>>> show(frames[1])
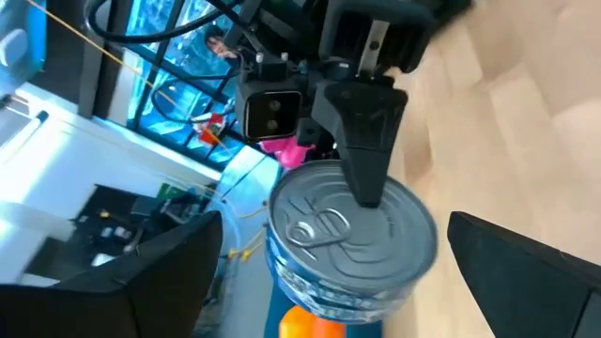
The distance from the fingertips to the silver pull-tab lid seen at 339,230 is 3.3 cm.
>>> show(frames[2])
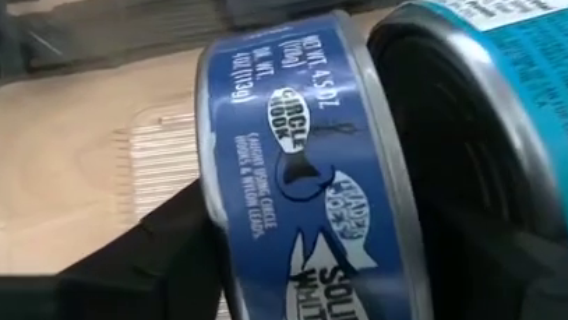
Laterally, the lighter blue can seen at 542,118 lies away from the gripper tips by 3.7 cm to the right.
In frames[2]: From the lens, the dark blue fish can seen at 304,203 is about 7.3 cm away.
